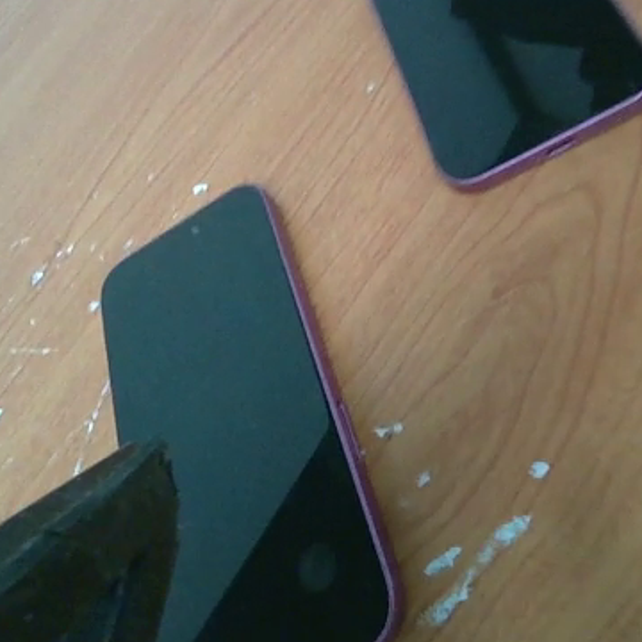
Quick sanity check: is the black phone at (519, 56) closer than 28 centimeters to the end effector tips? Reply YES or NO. YES.
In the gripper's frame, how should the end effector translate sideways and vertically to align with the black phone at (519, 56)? Right 2.9 centimeters, up 3.0 centimeters.
